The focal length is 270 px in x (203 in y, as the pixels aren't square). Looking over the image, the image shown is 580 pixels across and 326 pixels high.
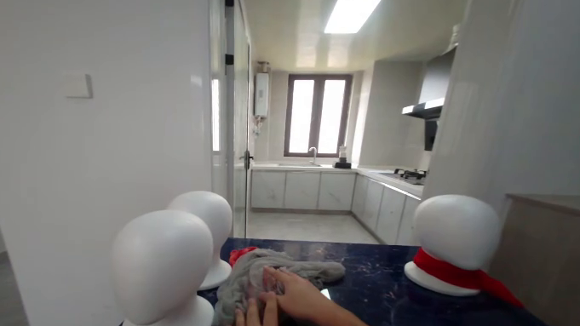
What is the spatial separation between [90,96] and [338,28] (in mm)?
1986

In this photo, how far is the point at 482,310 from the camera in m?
0.57

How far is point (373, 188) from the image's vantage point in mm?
3110

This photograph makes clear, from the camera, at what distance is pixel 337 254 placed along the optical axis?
0.81 m

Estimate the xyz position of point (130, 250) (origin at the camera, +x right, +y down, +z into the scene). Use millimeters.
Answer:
(-231, 167, 346)

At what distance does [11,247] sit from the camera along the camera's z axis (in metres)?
0.93

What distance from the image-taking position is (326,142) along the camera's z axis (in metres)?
4.07

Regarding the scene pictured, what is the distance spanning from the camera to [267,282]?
0.52 m

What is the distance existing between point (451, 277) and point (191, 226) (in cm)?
63.5

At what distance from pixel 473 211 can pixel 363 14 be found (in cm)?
206.9

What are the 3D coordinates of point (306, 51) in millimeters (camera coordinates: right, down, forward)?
(173, -1793, 3641)

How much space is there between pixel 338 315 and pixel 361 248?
0.54 meters

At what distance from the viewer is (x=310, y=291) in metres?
0.44

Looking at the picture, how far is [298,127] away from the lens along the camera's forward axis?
402.2cm

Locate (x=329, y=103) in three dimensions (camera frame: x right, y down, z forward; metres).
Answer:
(0.511, -1.058, 3.948)

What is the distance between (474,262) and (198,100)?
0.91 metres

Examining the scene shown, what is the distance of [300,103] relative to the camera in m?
3.96

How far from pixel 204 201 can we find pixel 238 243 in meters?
0.65
